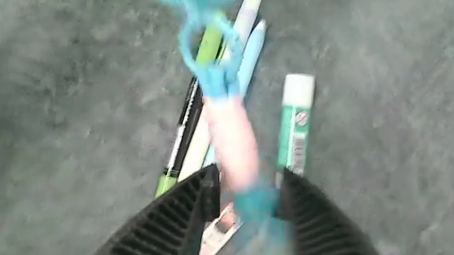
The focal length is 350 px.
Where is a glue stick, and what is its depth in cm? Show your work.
Position in the image: (295, 125)
Opposite edges: (281, 121), (310, 125)
Apparent span = √((310 − 281)² + (125 − 121)²) = 29 px
True span ≈ 2.3 cm
Distance from the camera = focal length × true span ÷ apparent span = 350 × 2.3 ÷ 29 = 27.8 cm
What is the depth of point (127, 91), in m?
0.25
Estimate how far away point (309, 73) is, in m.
0.27
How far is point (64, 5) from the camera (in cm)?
24.3
